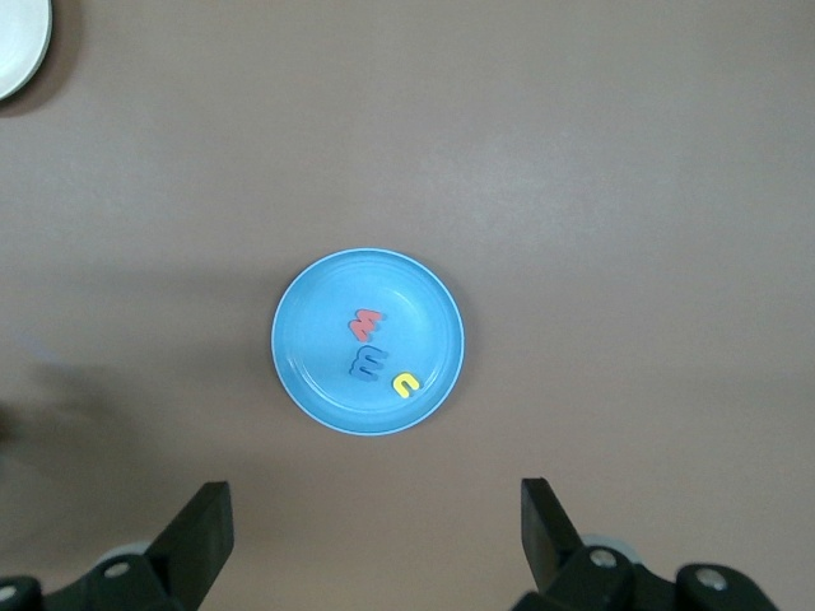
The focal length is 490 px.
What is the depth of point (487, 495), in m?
0.558
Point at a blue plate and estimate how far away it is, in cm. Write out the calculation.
Pixel: (299, 369)
Endpoints: (270, 342), (465, 342)
Apparent size = 465 - 270 = 195 px
Actual size ~ 20.1 cm
Depth = focal length * actual size / apparent size = 490 * 20.1 / 195 = 50.5 cm
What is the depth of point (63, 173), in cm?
50.8
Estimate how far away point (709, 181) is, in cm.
50.4
